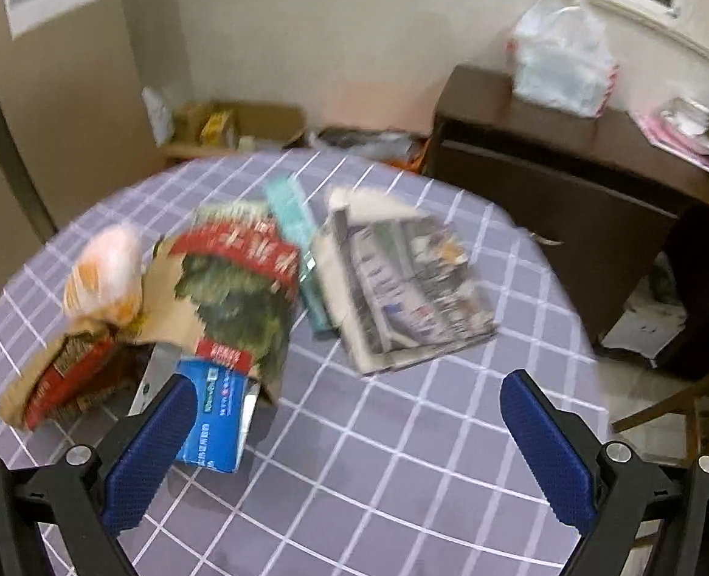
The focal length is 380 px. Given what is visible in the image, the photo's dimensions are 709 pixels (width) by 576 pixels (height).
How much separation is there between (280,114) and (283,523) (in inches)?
51.36

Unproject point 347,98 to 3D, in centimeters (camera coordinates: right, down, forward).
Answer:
(-2.1, -61.4, 111.2)

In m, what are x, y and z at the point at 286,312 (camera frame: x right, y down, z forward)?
(-0.041, 0.015, 0.227)

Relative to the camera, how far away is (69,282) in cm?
18.9

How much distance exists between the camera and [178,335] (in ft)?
0.597

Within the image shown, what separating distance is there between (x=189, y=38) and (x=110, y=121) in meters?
0.558

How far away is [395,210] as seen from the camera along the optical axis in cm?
28.6

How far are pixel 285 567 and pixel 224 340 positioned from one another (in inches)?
5.22

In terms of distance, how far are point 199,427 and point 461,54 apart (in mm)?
1082

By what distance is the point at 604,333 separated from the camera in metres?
0.936

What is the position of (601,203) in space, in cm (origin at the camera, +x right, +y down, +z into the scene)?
(49.6, -16.4, 62.3)

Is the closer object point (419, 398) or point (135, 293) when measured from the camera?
point (135, 293)

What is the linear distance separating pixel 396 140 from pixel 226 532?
97.3cm

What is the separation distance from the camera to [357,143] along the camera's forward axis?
3.408 feet

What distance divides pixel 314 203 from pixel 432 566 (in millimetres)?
316

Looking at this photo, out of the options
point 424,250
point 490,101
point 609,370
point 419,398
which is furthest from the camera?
point 609,370

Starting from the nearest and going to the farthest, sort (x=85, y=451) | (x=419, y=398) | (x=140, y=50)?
1. (x=85, y=451)
2. (x=419, y=398)
3. (x=140, y=50)

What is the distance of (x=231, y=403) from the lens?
0.180 meters

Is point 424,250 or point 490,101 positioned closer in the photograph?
point 424,250

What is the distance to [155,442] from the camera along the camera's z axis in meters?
0.080

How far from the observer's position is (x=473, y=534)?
17.3 cm

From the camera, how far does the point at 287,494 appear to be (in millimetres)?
191

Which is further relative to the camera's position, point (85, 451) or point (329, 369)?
point (329, 369)
